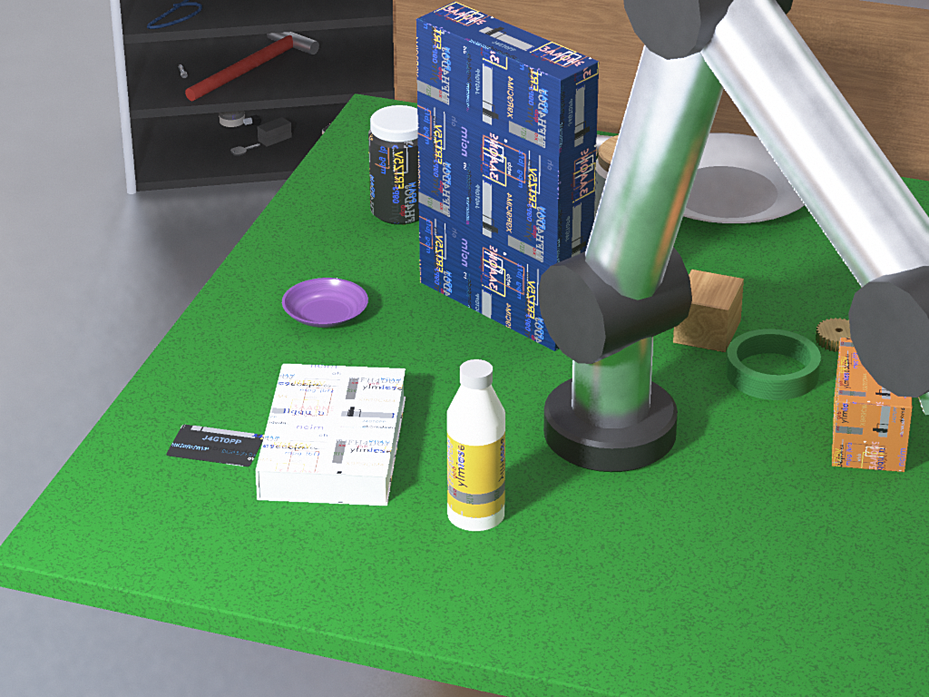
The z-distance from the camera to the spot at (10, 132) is four hundred eighty centimetres.
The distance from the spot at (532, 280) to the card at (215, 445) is thirty-seven centimetres.
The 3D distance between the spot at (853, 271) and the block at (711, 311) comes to fifty-four centimetres.
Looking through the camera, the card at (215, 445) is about two hundred forty-two centimetres away.
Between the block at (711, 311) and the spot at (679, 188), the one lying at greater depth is the block at (711, 311).
